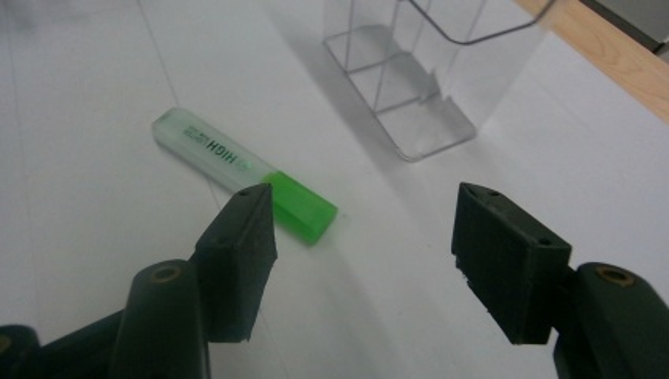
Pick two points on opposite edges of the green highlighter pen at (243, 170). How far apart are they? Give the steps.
Physical span ≈ 2.3 cm
Edge pixels: (230, 190), (254, 155)
Span in pixels = √((254 - 230)² + (190 - 155)²) = 42 px
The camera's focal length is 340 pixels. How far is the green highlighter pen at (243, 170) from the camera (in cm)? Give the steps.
Depth = focal length · physical span / span in pixels = 340 · 2.3 / 42 = 18.6 cm
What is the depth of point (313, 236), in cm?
17.4
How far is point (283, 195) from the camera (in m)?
0.178
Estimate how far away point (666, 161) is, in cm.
22.4
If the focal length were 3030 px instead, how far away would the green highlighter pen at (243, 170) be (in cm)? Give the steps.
Depth = focal length · physical span / span in pixels = 3030 · 2.3 / 42 = 165.9 cm
